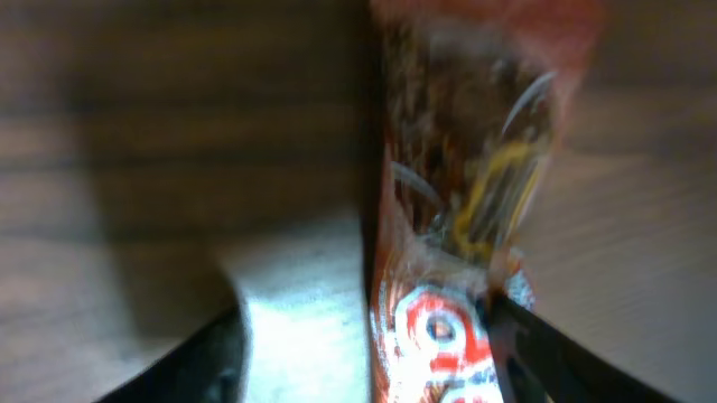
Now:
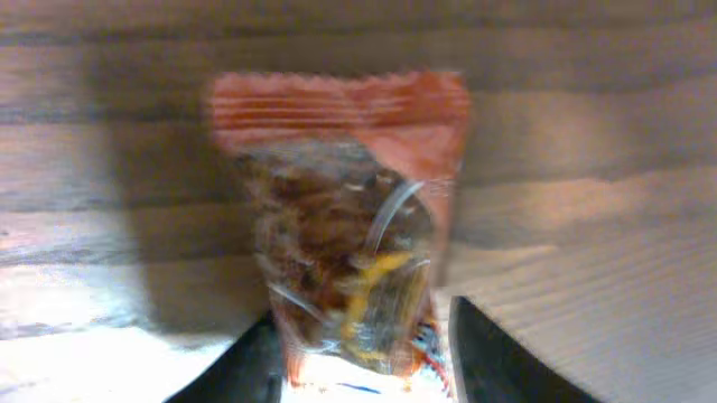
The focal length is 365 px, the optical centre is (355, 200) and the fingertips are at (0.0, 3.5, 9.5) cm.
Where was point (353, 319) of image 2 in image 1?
[471, 203]
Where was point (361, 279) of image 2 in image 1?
[485, 162]
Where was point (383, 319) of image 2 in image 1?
[494, 213]
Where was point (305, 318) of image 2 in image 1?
[421, 199]
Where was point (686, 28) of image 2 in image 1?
out of view
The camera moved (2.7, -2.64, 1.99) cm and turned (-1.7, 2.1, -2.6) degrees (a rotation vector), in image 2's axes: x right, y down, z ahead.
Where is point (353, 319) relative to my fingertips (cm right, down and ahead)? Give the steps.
Match in image 1: (471, 203)
Lens distortion: small
Without the rotation = (471, 203) rotated by (1.7, -2.1, 2.6) degrees = (456, 197)
Shift in y = 197 − 319 = -122 px
Pixels from centre = 197 − 200 = -3 px
Depth = (focal length × move down − pixels from centre × move ahead) / shift = (365 × (-2.64) − (-3) × 1.99) / (-122) = (-963.6 − (-5.97)) / (-122) = -957.63 / (-122) = 7.8 cm
Right of the camera = (x − centre x) × depth / focal length = (353 − 355) × 7.8 / 365 = 0.0 cm
Down from the camera = (y − centre y) × depth / focal length = (319 − 200) × 7.8 / 365 = 2.5 cm
From the fingertips = (right, down, depth) − fingertips = (0.0, 2.5, 7.8) − (0.0, 3.5, 9.5) = (0.0, -1.0, -1.7) cm
Between the fingers? maybe
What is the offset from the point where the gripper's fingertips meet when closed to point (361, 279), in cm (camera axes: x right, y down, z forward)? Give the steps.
Match in image 1: (485, 162)
Lens distortion: small
Without the rotation = (485, 162) rotated by (1.7, -2.1, 2.6) degrees = (472, 157)
Shift in y = 157 − 279 = -122 px
Pixels from centre = 157 − 200 = -43 px
Depth = (focal length × move down − pixels from centre × move ahead) / shift = (365 × (-2.64) − (-43) × 1.99) / (-122) = (-963.6 − (-85.57)) / (-122) = -878.03 / (-122) = 7.2 cm
Right of the camera = (x − centre x) × depth / focal length = (361 − 355) × 7.2 / 365 = 0.1 cm
Down from the camera = (y − centre y) × depth / focal length = (279 − 200) × 7.2 / 365 = 1.6 cm
From the fingertips = (right, down, depth) − fingertips = (0.1, 1.6, 7.2) − (0.0, 3.5, 9.5) = (0.1, -1.9, -2.3) cm
Between the fingers? no
